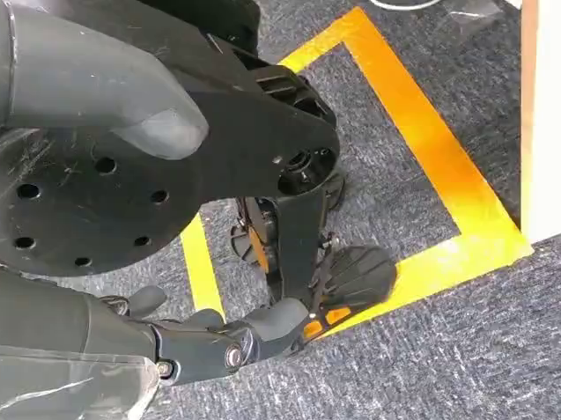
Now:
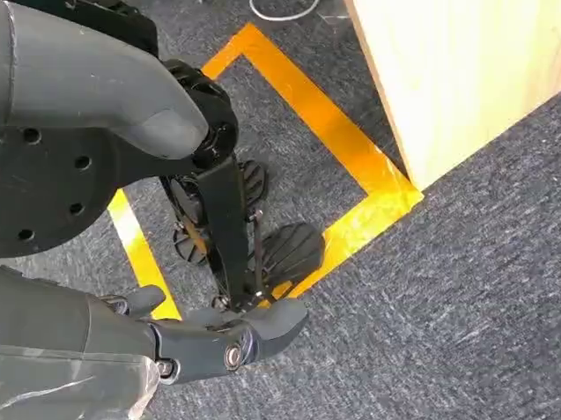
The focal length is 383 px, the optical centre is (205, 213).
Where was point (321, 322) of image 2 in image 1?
[374, 360]
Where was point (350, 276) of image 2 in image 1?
[419, 320]
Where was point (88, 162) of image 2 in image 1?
[165, 196]
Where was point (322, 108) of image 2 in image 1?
[426, 122]
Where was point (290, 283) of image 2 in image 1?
[348, 310]
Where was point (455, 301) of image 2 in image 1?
[547, 384]
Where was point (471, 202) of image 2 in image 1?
out of view
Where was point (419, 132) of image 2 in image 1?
[557, 184]
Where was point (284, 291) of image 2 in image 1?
[340, 317]
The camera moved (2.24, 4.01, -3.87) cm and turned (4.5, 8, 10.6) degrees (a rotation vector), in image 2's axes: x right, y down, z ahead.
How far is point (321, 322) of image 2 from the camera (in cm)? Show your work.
In image 1: (374, 360)
Lens distortion: small
Corrected for the turn = (374, 360) rotated by (-4.5, -8, -10.6) degrees = (343, 358)
Parallax in y = 358 - 322 = 36 px
Pixels from centre = 358 - 213 = 145 px
Depth = (focal length · move down - pixels from centre · move ahead) / parallax = (383 · 4.01 - 145 · (-3.87)) / 36 = (1535.83 - (-561.15)) / 36 = 2096.98 / 36 = 58.2 cm
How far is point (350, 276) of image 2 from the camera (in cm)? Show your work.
In image 1: (419, 320)
Lens distortion: small
Corrected for the turn = (419, 320) rotated by (-4.5, -8, -10.6) degrees = (375, 310)
Parallax in y = 310 - 276 = 34 px
Pixels from centre = 310 - 213 = 97 px
Depth = (focal length · move down - pixels from centre · move ahead) / parallax = (383 · 4.01 - 97 · (-3.87)) / 34 = (1535.83 - (-375.39)) / 34 = 1911.22 / 34 = 56.2 cm
